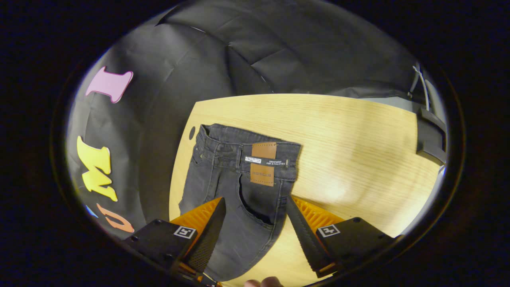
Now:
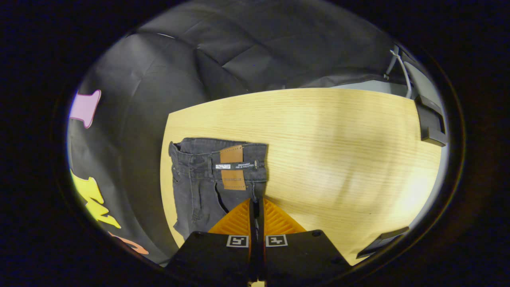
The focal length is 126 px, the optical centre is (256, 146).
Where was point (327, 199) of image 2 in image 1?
[343, 204]
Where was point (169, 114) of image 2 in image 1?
[196, 102]
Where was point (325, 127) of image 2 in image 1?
[352, 135]
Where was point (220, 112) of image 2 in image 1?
[250, 108]
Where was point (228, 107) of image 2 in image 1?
[258, 105]
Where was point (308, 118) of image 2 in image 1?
[338, 124]
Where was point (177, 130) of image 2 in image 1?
[202, 118]
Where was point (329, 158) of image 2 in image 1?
[352, 165]
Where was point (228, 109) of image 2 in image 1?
[258, 106]
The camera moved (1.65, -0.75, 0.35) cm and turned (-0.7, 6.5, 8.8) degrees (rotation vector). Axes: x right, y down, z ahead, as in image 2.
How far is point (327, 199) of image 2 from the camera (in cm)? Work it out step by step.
In image 1: (343, 204)
Lens distortion: too large to triangulate
Depth by eye ≈ 10.5 cm
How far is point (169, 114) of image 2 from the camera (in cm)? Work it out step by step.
In image 1: (196, 102)
Lens distortion: too large to triangulate
Depth by eye ≈ 44.9 cm
